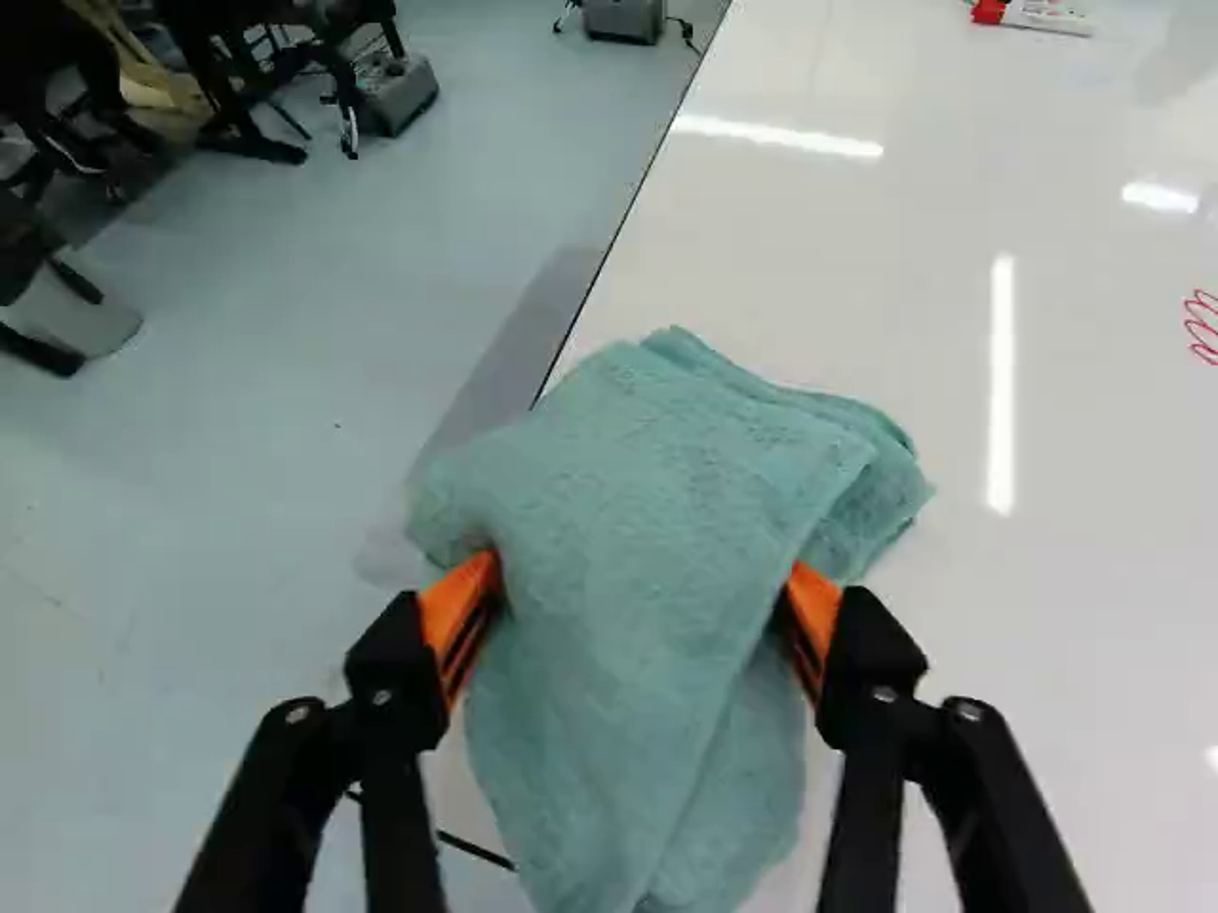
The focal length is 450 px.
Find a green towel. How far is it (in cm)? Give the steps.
Location: (649, 505)
Edge pixels: (521, 879), (723, 358)
Size in the image = √((723 - 521)² + (879 - 358)²) = 559 px
Physical size ≈ 21.2 cm
Depth = focal length · physical size / size in the image = 450 · 21.2 / 559 = 17.1 cm
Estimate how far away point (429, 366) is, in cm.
125.6
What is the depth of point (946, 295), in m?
0.27
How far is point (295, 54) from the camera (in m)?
2.11
